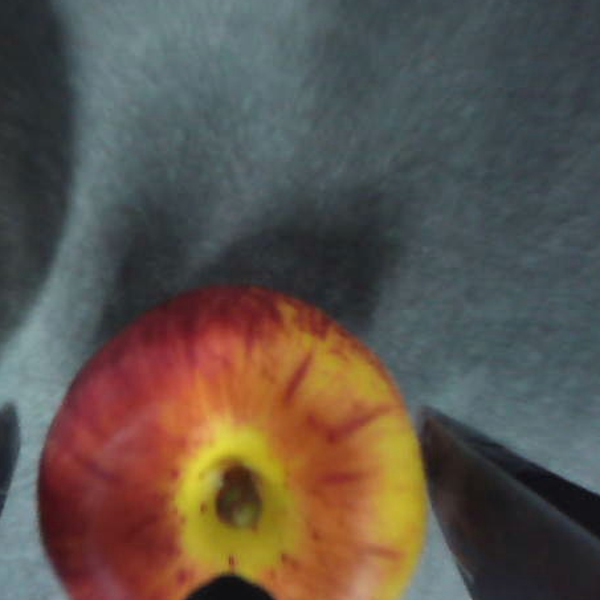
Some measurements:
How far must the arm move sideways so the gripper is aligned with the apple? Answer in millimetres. right by 2
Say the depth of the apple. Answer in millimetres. 96
